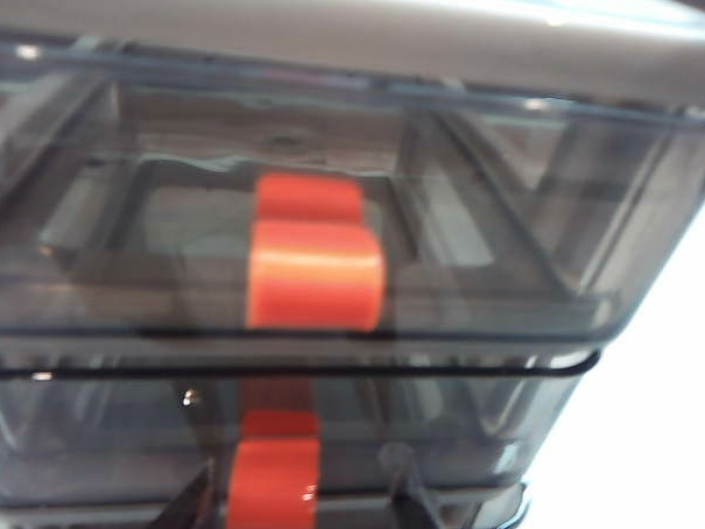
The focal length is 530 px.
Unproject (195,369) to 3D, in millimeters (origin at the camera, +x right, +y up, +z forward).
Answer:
(-32, -21, 106)

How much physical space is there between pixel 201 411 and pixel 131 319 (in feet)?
0.096

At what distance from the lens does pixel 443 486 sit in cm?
14.1

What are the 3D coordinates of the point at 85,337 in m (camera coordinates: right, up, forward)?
(-0.048, -0.013, 0.096)

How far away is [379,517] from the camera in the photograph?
0.457 ft

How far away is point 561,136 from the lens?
0.091 m

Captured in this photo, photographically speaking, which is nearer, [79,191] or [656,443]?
[79,191]

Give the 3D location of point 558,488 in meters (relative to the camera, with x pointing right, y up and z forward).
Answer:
(0.077, -0.084, 0.197)

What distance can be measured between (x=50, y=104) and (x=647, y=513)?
0.732 ft

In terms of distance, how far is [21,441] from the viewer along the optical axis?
0.366ft

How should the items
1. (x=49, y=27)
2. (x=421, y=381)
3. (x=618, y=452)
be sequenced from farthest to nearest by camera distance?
(x=618, y=452) > (x=421, y=381) > (x=49, y=27)

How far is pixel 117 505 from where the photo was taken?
0.123m

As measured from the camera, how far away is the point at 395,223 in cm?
9.5

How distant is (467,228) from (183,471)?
0.084 meters

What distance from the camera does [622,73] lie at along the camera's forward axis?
0.276 ft

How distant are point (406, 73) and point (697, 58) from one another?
0.158 feet

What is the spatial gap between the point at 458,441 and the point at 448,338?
0.038 meters

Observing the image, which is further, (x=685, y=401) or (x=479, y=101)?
(x=685, y=401)

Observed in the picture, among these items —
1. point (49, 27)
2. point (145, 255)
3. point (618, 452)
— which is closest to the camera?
point (49, 27)

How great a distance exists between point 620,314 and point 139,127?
99 millimetres

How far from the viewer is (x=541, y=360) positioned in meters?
0.118

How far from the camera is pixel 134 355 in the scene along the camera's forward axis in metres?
0.101
